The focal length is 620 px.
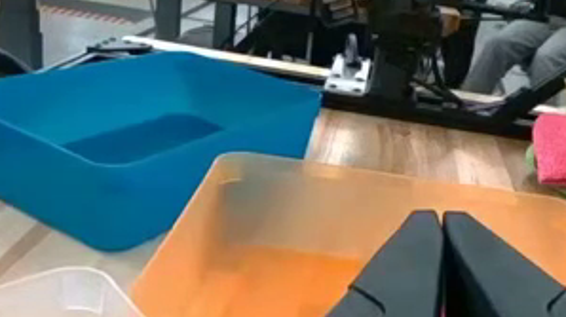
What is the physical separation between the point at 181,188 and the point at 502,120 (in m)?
0.45

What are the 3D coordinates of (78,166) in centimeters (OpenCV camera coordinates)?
(-12.5, 0.4, 41.1)

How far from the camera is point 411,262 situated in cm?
8.1

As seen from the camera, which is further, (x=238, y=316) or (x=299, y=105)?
(x=299, y=105)

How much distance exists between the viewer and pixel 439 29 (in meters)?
0.69

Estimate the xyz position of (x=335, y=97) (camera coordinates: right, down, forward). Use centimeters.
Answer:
(6.7, -7.6, 76.9)

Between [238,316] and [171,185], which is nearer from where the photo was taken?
[238,316]

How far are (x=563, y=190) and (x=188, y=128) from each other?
39.0 cm

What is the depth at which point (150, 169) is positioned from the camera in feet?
1.39

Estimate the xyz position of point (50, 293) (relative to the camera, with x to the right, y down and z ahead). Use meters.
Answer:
(-0.127, 0.075, 0.374)

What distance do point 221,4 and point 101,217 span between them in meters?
1.72

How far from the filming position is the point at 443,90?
77.6 centimetres

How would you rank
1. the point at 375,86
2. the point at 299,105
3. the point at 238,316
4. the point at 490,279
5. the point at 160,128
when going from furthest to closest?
1. the point at 375,86
2. the point at 160,128
3. the point at 299,105
4. the point at 238,316
5. the point at 490,279

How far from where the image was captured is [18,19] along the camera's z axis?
66.48 inches

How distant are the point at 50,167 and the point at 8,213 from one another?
7.1cm

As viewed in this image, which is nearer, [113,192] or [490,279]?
[490,279]

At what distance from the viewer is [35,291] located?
36.8 cm

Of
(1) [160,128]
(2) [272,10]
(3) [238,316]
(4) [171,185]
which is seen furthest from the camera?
(2) [272,10]

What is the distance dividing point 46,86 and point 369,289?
54.0 centimetres

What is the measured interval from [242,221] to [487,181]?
0.939ft

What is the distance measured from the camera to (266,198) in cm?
44.7

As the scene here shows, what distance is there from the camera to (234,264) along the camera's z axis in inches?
17.05

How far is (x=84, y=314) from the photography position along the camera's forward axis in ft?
1.24
